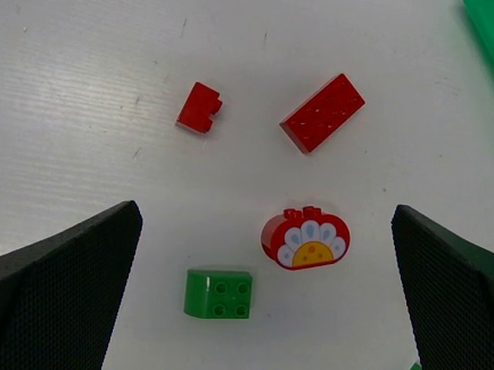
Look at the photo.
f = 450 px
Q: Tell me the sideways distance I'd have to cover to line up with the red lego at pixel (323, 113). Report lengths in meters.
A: Right by 0.037 meters
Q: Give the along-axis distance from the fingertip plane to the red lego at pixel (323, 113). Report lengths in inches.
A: 6.6 inches
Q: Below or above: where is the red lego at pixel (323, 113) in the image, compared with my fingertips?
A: Above
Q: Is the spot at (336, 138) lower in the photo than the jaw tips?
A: No
